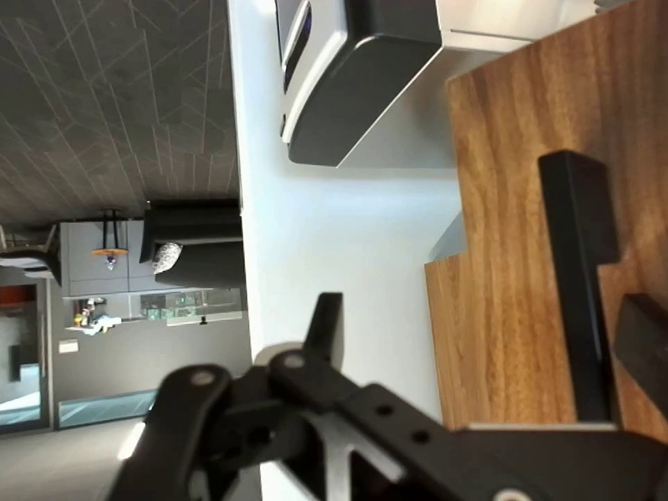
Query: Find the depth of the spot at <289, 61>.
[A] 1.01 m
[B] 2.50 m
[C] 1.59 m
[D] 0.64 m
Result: [D] 0.64 m
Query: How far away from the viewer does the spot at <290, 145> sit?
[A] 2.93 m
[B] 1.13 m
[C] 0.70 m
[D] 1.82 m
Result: [C] 0.70 m
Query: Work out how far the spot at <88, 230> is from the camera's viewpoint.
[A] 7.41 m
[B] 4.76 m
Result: [B] 4.76 m
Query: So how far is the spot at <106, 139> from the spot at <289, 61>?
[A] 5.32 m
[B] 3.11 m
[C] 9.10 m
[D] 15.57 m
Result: [B] 3.11 m
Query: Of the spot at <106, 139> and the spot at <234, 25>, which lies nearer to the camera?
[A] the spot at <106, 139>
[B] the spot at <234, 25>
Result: [B] the spot at <234, 25>
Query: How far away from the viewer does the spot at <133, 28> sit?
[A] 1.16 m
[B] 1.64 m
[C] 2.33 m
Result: [C] 2.33 m
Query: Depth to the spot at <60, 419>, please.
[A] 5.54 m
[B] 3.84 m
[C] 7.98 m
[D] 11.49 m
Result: [A] 5.54 m
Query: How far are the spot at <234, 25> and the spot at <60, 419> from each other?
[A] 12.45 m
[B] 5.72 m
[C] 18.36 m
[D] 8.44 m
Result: [B] 5.72 m
